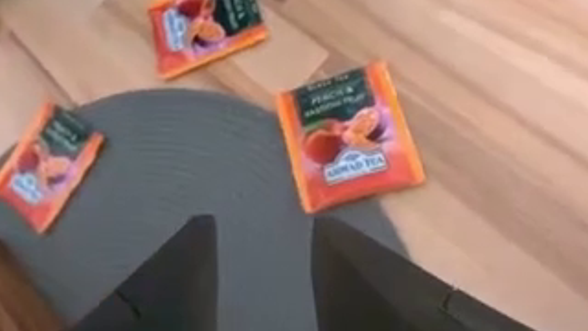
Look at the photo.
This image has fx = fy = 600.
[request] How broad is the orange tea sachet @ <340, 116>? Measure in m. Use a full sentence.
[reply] Width-wise, the orange tea sachet @ <340, 116> comes in at 0.065 m.
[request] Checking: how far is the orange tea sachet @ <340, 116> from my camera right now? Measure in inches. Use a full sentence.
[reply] The range from the camera to the orange tea sachet @ <340, 116> is 13.1 in.
